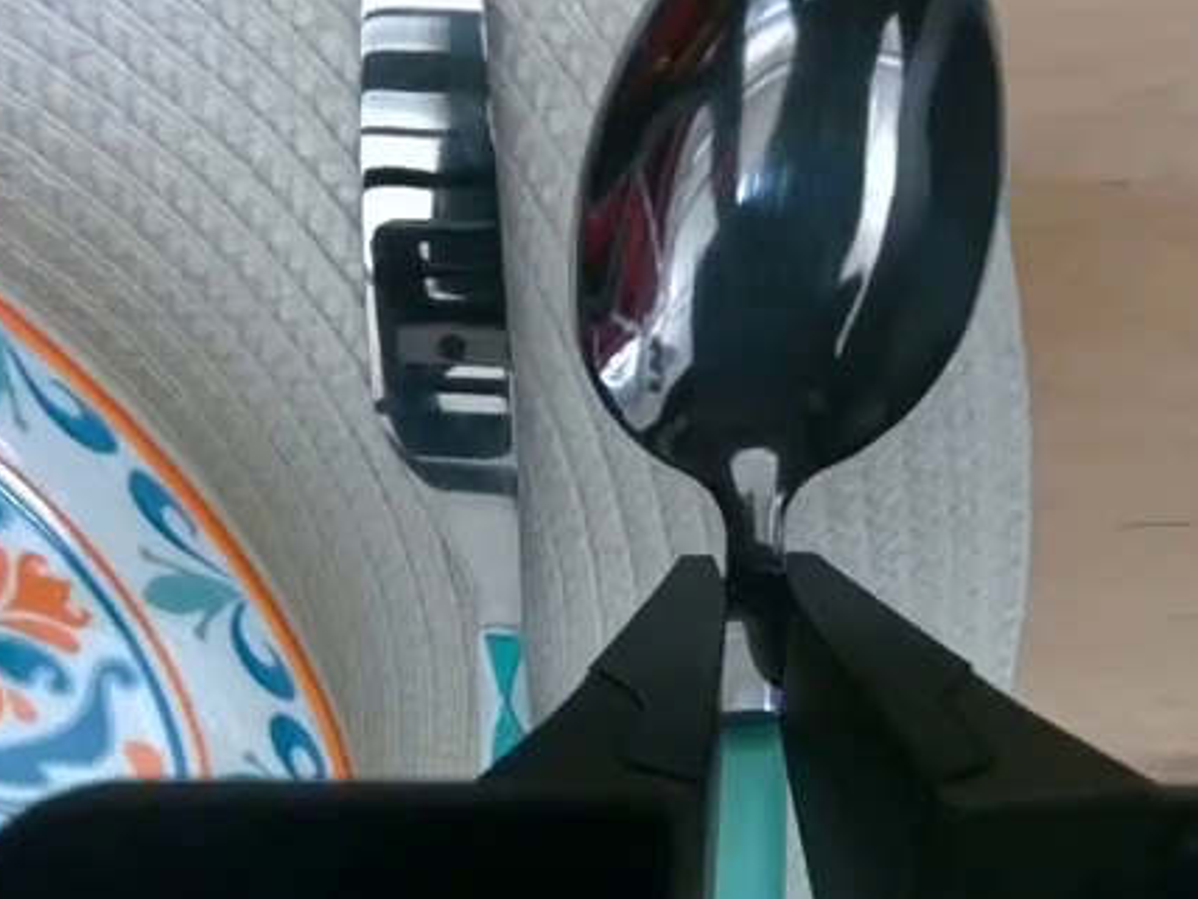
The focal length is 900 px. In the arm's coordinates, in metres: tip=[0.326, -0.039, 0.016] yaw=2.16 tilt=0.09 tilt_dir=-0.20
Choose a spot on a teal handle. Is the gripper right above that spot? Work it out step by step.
Teal handle: at (743, 771)
Where the gripper would land: (740, 521)
Offset right in the image ≈ 0.000 m
Offset up in the image ≈ -0.009 m
Image right, in the arm's axes = (cos(yaw), sin(yaw)) = (cos(2.16), sin(2.16)) = (-0.556, 0.831)
Image up, in the arm's axes = (-sin(yaw), cos(yaw)) = (-0.831, -0.556)
Move = offset right * image right + offset up * image up = 0.000 * (-0.556, 0.831) + (-0.009) * (-0.831, -0.556) = (0.007, 0.005) m
Goal = tip + move = (0.326, -0.039) + (0.007, 0.005) = (0.333, -0.034) m
Distance to move = sqrt(0.007^2 + 0.005^2) = 0.009 m
Lined up (within 0.02 m)? 0.009 < 0.02, so yes
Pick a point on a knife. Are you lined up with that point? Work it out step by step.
Knife: at (438, 317)
Where the gripper would land: (740, 521)
Offset right in the image ≈ -0.038 m
Offset up in the image ≈ 0.029 m
Image right, in the arm's axes = (cos(yaw), sin(yaw)) = (cos(2.16), sin(2.16)) = (-0.556, 0.831)
Image up, in the arm's axes = (-sin(yaw), cos(yaw)) = (-0.831, -0.556)
Move = offset right * image right + offset up * image up = -0.038 * (-0.556, 0.831) + 0.029 * (-0.831, -0.556) = (-0.003, -0.048) m
Goal = tip + move = (0.326, -0.039) + (-0.003, -0.048) = (0.323, -0.087) m
Distance to move = sqrt((-0.003)^2 + (-0.048)^2) = 0.048 m
Lined up (within 0.02 m)? 0.048 >= 0.02, so no
